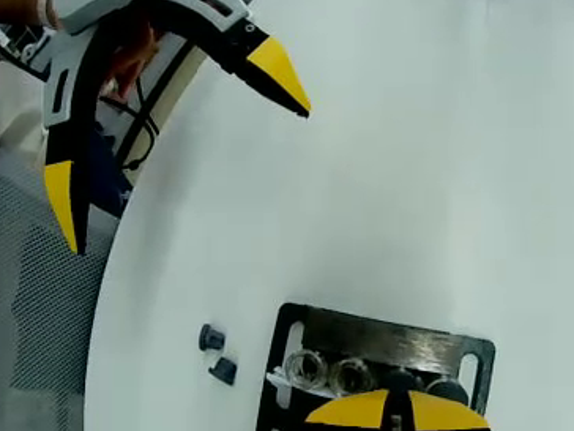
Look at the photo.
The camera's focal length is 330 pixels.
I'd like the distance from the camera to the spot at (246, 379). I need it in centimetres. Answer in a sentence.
From the lens, the spot at (246, 379) is about 20.3 cm away.
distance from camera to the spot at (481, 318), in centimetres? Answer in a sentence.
The spot at (481, 318) lies at roughly 17.2 cm from the camera.
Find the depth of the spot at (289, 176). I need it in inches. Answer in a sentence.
Seen from the camera, the spot at (289, 176) lies at a depth of 9.9 in.
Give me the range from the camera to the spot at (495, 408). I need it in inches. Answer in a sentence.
Measured from the camera, the spot at (495, 408) is 5.8 in away.
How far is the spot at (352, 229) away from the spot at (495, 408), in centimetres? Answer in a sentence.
In the real scene, the spot at (352, 229) and the spot at (495, 408) are separated by 15.1 cm, point to point.
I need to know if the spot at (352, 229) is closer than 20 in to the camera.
Yes
